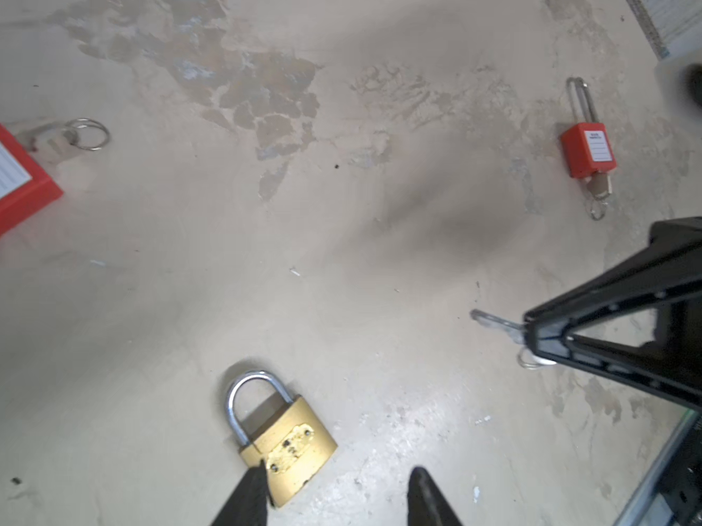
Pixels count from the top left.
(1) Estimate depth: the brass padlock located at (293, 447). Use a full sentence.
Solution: The depth at the brass padlock located at (293, 447) is 212 mm.
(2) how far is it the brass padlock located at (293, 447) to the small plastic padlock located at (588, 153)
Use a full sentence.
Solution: The straight-line distance between the brass padlock located at (293, 447) and the small plastic padlock located at (588, 153) is 363 mm.
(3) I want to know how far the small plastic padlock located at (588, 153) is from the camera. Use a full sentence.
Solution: The camera sees the small plastic padlock located at (588, 153) at a depth of 340 mm.
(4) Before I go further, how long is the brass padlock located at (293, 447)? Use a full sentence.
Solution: The real-world length of the brass padlock located at (293, 447) comes to approximately 72 mm.
